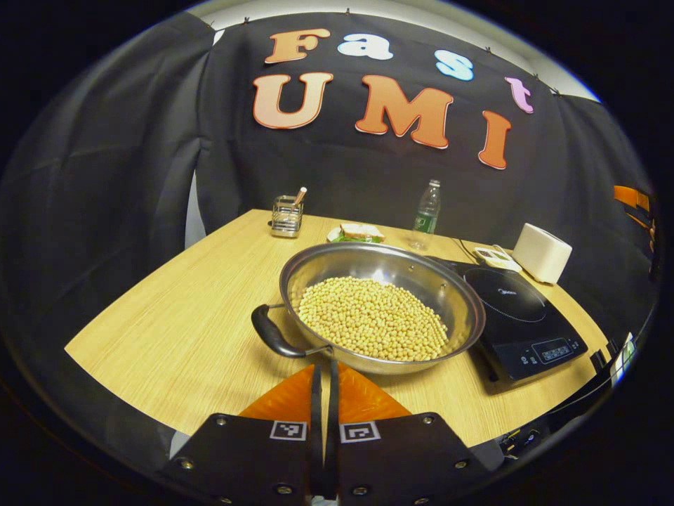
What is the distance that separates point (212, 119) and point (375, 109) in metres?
0.666

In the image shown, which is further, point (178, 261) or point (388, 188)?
point (388, 188)

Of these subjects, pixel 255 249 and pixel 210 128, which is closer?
pixel 255 249

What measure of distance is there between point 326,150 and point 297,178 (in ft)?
0.553

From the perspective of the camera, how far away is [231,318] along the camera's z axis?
0.256 m

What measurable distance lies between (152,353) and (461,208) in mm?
997

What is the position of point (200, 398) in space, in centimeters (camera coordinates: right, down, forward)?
(-12.7, 15.7, 13.9)

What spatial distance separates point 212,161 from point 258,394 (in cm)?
95.2

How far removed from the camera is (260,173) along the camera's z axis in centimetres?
80.7

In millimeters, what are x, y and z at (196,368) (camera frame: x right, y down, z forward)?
(-145, 137, 170)

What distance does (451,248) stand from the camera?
0.665m

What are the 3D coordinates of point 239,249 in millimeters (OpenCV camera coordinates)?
(-211, -10, 450)

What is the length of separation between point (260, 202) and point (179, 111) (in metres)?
0.604

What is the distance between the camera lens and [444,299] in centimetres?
31.7

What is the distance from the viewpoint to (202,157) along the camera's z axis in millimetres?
738

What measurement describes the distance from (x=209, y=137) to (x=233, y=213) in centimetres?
41.2

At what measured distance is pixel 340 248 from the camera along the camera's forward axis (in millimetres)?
366

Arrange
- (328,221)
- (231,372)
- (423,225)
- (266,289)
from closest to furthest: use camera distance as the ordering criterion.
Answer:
(231,372), (266,289), (423,225), (328,221)

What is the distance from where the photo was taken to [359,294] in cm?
34.3

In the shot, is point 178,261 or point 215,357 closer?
point 215,357

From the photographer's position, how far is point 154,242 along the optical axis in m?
0.635

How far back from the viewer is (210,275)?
1.098 feet

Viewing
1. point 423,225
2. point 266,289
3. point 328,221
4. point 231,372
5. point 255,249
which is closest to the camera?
point 231,372
